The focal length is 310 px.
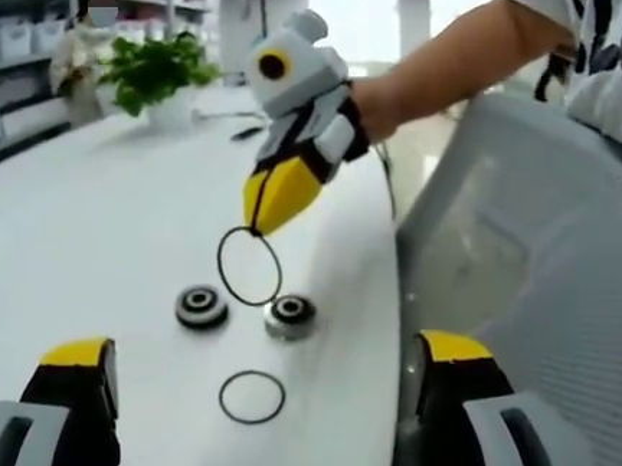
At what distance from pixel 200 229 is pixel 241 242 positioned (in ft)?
0.19

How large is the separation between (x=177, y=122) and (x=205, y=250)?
63.9cm

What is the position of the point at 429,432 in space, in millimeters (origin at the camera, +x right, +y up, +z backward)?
(39, -62, -74)

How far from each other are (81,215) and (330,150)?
400mm

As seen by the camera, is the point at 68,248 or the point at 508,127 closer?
the point at 508,127

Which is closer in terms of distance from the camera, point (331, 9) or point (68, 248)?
point (68, 248)

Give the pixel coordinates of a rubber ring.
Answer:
[251,266]

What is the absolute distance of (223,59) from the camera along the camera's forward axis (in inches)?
161.03

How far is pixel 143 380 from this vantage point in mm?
181

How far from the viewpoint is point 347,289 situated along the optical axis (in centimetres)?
28.3

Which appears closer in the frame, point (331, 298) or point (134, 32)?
point (331, 298)

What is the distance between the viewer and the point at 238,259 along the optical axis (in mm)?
313

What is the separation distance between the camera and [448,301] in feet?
0.86

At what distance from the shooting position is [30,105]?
1.48 metres

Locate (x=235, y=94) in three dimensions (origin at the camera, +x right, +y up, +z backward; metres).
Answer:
(-0.368, 0.701, -1.394)

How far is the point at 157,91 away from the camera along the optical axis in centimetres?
68.4

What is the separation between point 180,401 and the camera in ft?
0.57

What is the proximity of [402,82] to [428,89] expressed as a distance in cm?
2.9
